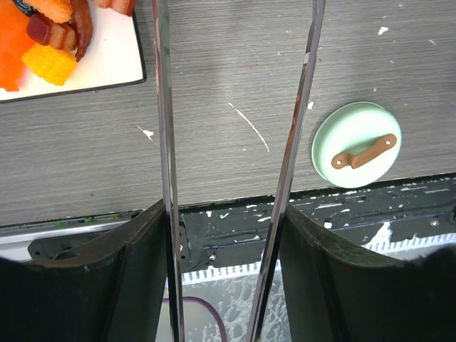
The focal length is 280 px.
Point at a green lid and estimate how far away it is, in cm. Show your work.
Position in the image: (356, 144)
Edge pixels: (323, 178), (389, 111)
Apparent span = √((389 − 323)² + (178 − 111)²) = 94 px
Real span ≈ 10.8 cm
Depth = focal length × real span ÷ apparent span = 280 × 10.8 ÷ 94 = 32.2 cm
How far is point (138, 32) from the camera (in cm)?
25.5
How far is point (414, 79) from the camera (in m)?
0.330
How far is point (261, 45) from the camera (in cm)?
29.1
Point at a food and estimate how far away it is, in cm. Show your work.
Position in the image: (46, 60)
Edge pixels: (39, 77), (56, 49)
Apparent span = √((56 − 39)² + (77 − 49)²) = 33 px
Real span ≈ 2.8 cm
Depth = focal length × real span ÷ apparent span = 280 × 2.8 ÷ 33 = 23.8 cm
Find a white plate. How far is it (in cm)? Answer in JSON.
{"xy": [107, 60], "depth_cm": 26.0}
